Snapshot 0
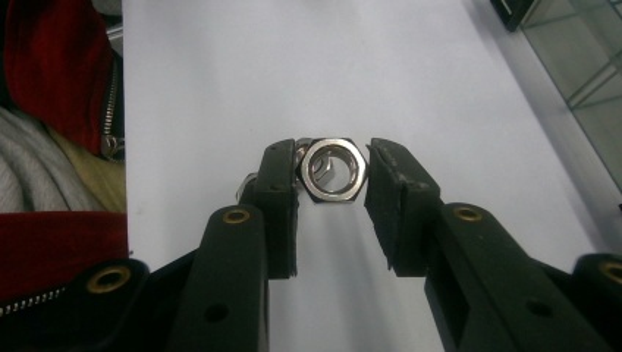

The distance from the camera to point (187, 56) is 0.185m.
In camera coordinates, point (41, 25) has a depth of 0.196m.
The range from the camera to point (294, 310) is 0.131m.
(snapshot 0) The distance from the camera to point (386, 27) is 0.172m.
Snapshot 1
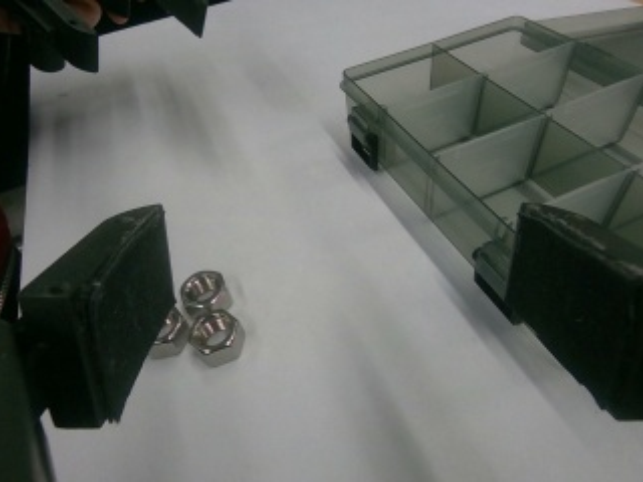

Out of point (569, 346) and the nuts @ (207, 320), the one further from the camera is the nuts @ (207, 320).
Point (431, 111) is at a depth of 0.246m.
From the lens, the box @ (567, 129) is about 0.206m away.
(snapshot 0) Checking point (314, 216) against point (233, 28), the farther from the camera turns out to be point (233, 28).
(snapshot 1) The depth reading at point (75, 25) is 0.203m.
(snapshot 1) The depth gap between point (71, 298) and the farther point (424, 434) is 0.097m.
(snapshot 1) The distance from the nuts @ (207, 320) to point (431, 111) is 0.164m.
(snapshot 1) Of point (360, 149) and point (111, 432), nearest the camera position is point (111, 432).
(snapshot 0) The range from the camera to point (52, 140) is 0.227m.
